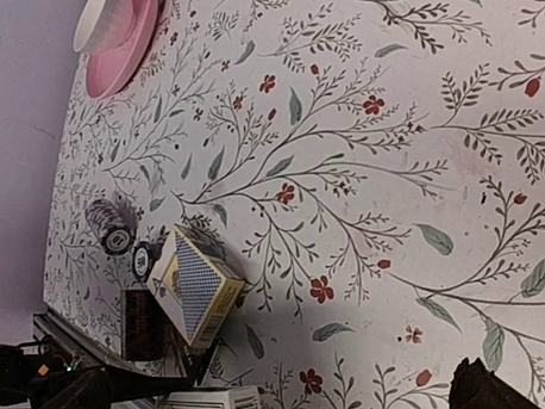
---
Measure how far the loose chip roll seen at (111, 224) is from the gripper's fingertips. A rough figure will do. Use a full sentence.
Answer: The Euclidean distance from the gripper fingertips to the loose chip roll seen at (111, 224) is 364 millimeters.
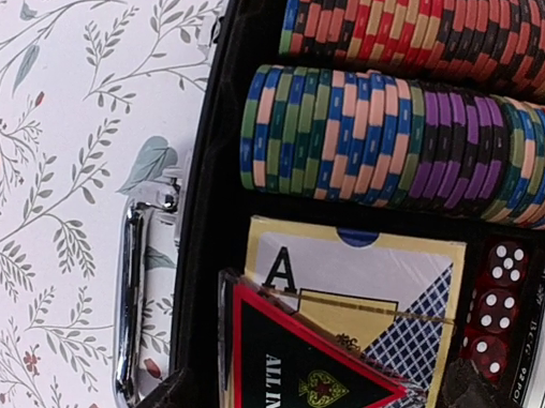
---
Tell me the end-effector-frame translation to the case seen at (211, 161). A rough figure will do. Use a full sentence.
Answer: From the current fingertip position, the case seen at (211, 161) is reached by moving 32 millimeters to the left, 55 millimeters up and 34 millimeters forward.
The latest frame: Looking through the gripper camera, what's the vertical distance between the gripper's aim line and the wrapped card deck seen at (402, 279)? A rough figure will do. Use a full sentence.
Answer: In the wrist camera image, the vertical offset of the wrapped card deck seen at (402, 279) from the gripper's pointing line is 24 millimeters up.
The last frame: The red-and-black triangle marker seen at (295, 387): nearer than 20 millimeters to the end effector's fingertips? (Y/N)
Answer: Y
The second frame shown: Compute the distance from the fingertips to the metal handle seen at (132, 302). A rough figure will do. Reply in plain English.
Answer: Distance from the fingertips to the metal handle seen at (132, 302): 88 millimeters.
